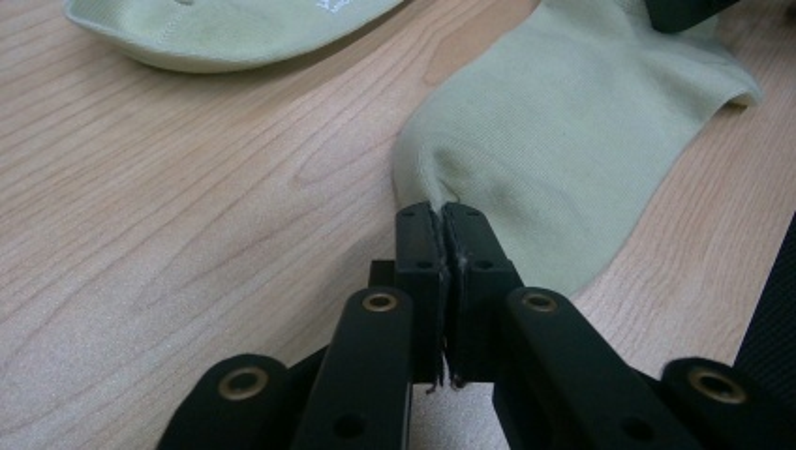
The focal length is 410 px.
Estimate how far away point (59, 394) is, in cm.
8.6
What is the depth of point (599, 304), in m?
0.115
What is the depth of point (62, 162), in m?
0.108
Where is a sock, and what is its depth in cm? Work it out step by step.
Pixel: (545, 137)
Opposite edges: (488, 50), (648, 195)
Size in the image = √((648 − 488)² + (195 − 50)²) = 216 px
Physical size ≈ 7.6 cm
Distance = focal length × physical size ÷ size in the image = 410 × 7.6 ÷ 216 = 14.4 cm
